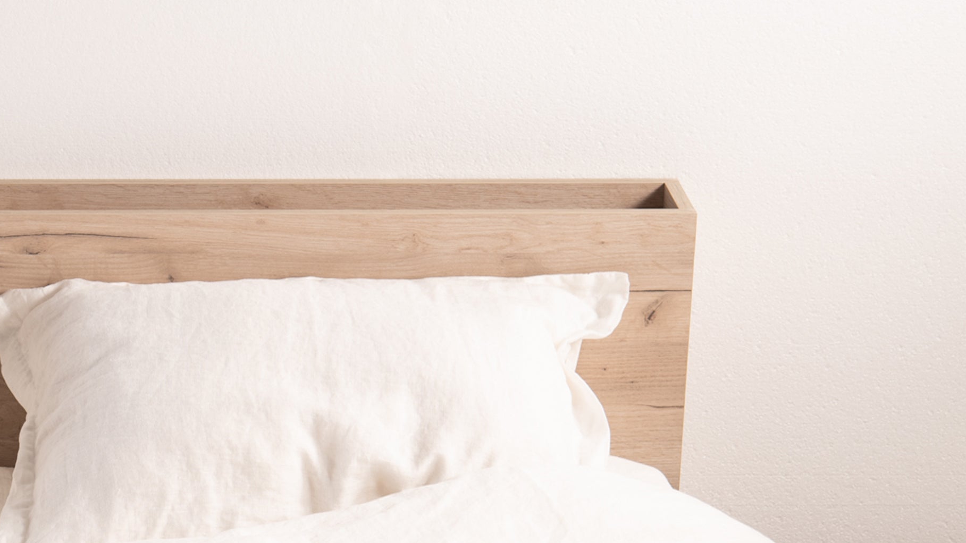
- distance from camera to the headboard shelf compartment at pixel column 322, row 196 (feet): 6.0
